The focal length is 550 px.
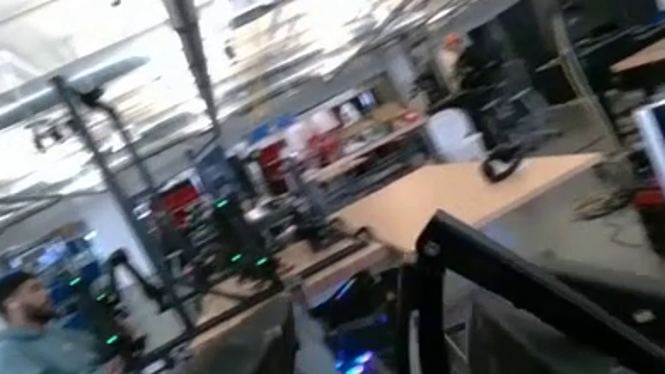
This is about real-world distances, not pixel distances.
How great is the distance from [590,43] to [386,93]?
204.2cm

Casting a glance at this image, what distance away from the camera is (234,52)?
5124 millimetres

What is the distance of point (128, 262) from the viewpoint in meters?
3.267

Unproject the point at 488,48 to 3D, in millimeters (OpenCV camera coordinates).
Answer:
(1276, -1125, 4616)

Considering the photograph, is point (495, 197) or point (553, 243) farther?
point (553, 243)

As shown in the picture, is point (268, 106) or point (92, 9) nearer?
point (92, 9)

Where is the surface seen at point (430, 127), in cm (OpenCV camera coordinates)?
(76.6, -46.2, 438.4)

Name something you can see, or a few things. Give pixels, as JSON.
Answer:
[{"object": "thin black curved bar", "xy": [425, 320]}]

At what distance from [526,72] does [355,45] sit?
5.126 ft

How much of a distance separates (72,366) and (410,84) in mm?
3788

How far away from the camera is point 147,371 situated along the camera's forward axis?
2.097 metres

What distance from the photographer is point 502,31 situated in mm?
4506

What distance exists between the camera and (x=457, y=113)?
4.426 metres

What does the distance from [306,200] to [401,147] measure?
1.948 metres

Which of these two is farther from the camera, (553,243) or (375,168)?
(375,168)

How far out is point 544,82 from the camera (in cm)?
422.9

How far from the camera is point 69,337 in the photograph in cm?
232.2

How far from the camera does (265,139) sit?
4.988m
